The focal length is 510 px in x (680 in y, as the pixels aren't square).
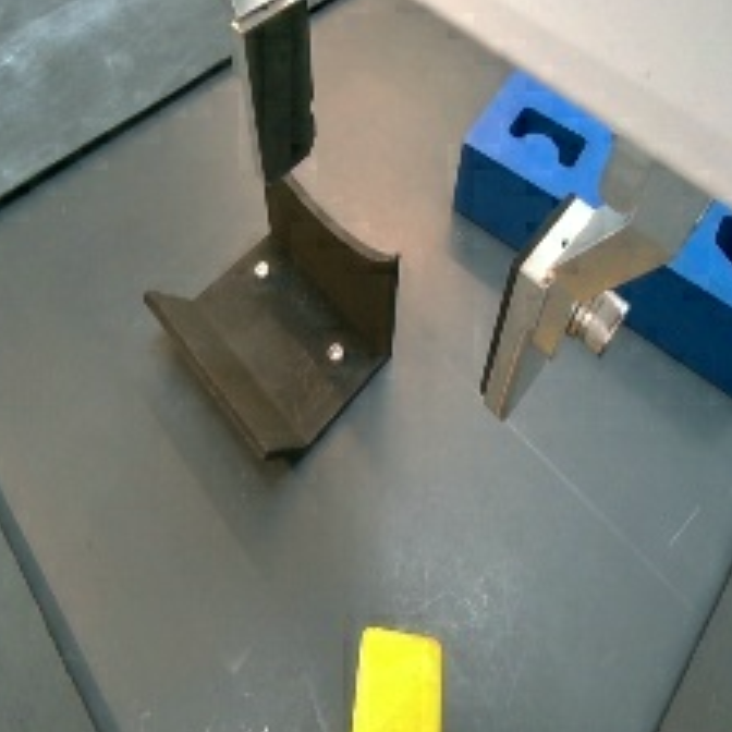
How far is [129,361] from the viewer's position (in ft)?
1.11

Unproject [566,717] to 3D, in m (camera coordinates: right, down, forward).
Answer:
(0.101, 0.132, 0.257)

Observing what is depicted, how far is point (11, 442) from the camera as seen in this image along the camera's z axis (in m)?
0.31

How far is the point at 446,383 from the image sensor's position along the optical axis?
33.7cm

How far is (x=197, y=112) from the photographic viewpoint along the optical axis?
1.476 feet

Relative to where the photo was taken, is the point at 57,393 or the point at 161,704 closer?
the point at 161,704

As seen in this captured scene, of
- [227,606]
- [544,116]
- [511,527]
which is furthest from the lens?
[544,116]

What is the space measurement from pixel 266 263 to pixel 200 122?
151 mm

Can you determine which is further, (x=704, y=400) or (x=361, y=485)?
(x=704, y=400)

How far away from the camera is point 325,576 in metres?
0.28

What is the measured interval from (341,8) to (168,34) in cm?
18.0

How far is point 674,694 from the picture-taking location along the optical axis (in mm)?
262

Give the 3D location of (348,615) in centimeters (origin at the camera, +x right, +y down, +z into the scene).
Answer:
(-1.0, 10.1, 27.4)

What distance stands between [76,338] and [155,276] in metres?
0.06

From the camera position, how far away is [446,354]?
0.35 meters

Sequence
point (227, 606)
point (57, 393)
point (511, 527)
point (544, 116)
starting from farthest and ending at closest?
point (544, 116) > point (57, 393) > point (511, 527) > point (227, 606)

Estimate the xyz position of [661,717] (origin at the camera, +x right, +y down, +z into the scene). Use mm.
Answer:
(148, 132, 257)

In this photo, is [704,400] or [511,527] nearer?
[511,527]

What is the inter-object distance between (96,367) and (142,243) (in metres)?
0.09

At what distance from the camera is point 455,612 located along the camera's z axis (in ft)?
0.91

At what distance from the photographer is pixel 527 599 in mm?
280

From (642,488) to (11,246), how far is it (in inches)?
18.10

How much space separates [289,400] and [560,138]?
0.815ft
